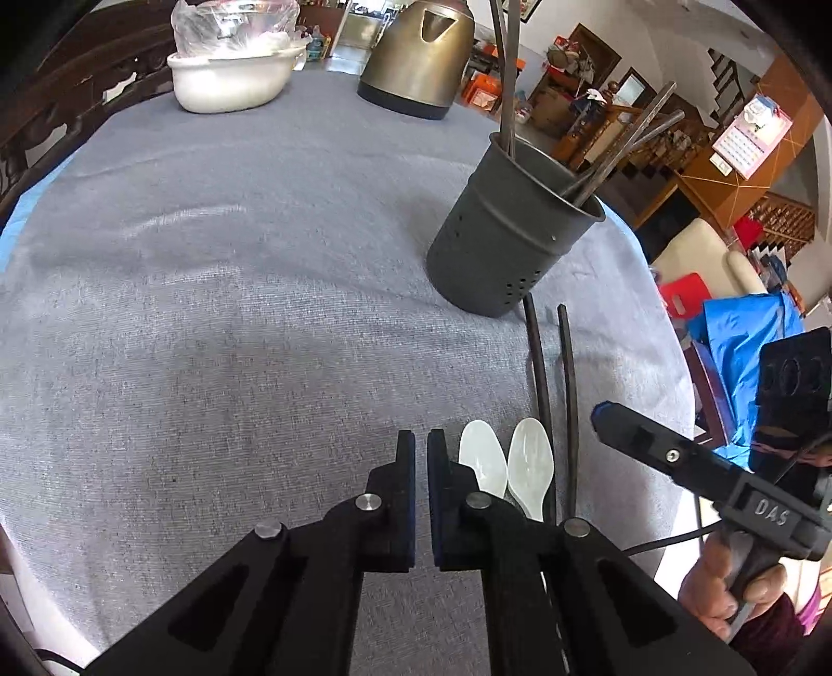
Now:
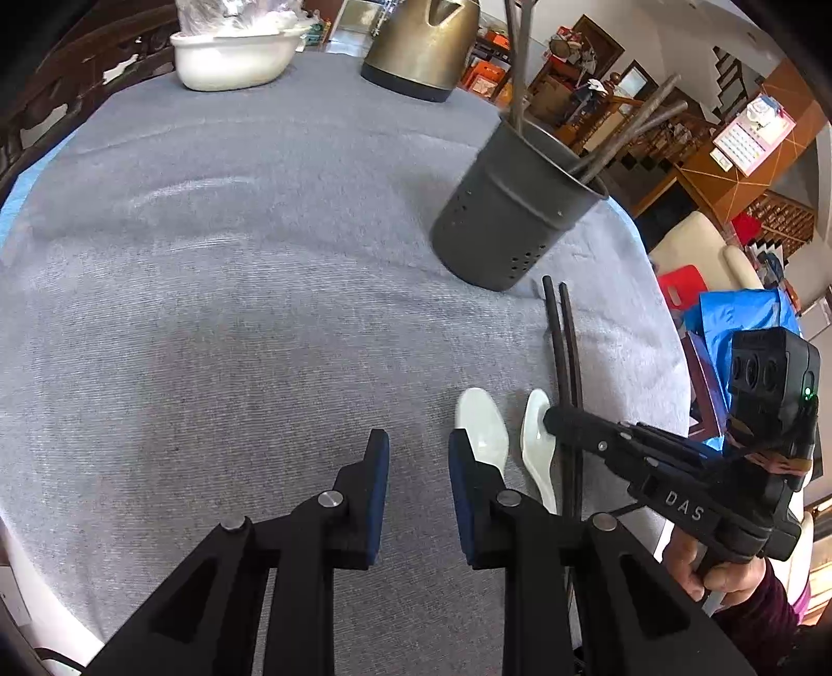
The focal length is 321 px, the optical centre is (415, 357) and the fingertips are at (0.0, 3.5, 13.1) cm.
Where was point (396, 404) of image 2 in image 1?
[389, 437]
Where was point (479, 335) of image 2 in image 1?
[474, 364]
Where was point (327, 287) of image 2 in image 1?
[320, 320]
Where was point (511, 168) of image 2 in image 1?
[502, 192]
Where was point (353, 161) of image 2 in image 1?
[346, 186]
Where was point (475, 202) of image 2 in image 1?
[466, 227]
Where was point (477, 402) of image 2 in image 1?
[479, 435]
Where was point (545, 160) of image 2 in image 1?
[536, 184]
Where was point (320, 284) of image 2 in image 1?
[312, 317]
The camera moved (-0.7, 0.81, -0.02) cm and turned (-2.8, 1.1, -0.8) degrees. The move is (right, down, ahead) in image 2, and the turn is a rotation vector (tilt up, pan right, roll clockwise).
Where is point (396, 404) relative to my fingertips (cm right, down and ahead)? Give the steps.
Same point in image 1: (389, 437)
Lens distortion: too large to triangulate
Depth ≈ 14.0 cm
Right of the camera = (x − centre x) × depth / focal length = (396 − 415) × 14.0 / 321 = -0.8 cm
Down from the camera = (y − centre y) × depth / focal length = (404 − 357) × 14.0 / 321 = 2.0 cm
From the fingertips = (right, down, depth) − fingertips = (-0.8, 2.0, 14.0) − (0.0, 3.5, 13.1) = (-0.8, -1.5, 0.9) cm
Is that point where the fingertips would close? maybe
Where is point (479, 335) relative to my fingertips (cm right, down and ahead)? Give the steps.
Same point in image 1: (474, 364)
Lens distortion: too large to triangulate
Depth ≈ 17.8 cm
Right of the camera = (x − centre x) × depth / focal length = (479 − 415) × 17.8 / 321 = 3.5 cm
Down from the camera = (y − centre y) × depth / focal length = (335 − 357) × 17.8 / 321 = -1.2 cm
From the fingertips = (right, down, depth) − fingertips = (3.5, -1.2, 17.8) − (0.0, 3.5, 13.1) = (3.5, -4.7, 4.7) cm
Is that point where the fingertips would close? no
